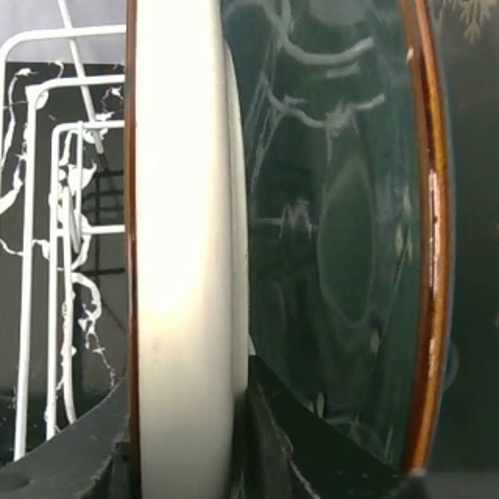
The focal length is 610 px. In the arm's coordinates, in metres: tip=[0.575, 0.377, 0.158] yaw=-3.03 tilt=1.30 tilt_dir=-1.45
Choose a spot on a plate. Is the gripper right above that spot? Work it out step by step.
Plate: at (186, 373)
Going straight down, the gripper lands at: (200, 369)
Error right in the image ≈ 0.001 m
Error up in the image ≈ -0.020 m
Image right, in the arm's axes = (cos(yaw), sin(yaw)) = (cos(-3.03), sin(-3.03)) = (-0.994, -0.111)
Image up, in the arm's axes = (-sin(yaw), cos(yaw)) = (0.111, -0.994)
Move = error right × image right + error up × image up = 0.001 × (-0.994, -0.111) + (-0.020) × (0.111, -0.994) = (-0.003, 0.020) m
Goal = tip + move = (0.575, 0.377) + (-0.003, 0.020) = (0.572, 0.397) m
Length of the move = √((-0.003)² + 0.020²) = 0.02022 m
Lined up (within 0.02 m)? 0.02022 ≥ 0.02, so no
